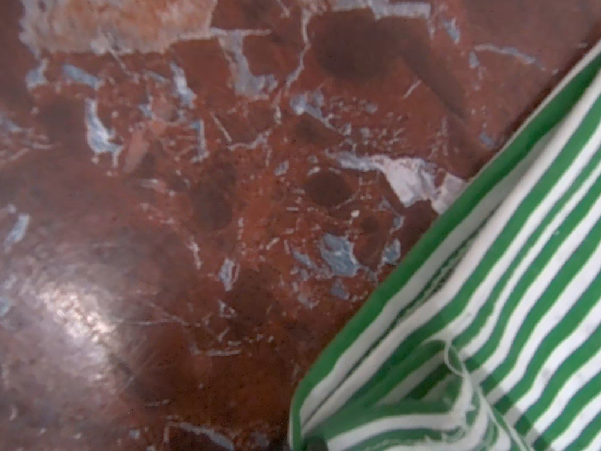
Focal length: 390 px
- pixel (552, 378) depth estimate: 0.103 meters
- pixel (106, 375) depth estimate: 0.086 meters
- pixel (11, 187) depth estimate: 0.079 meters
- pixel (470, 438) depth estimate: 0.098 meters
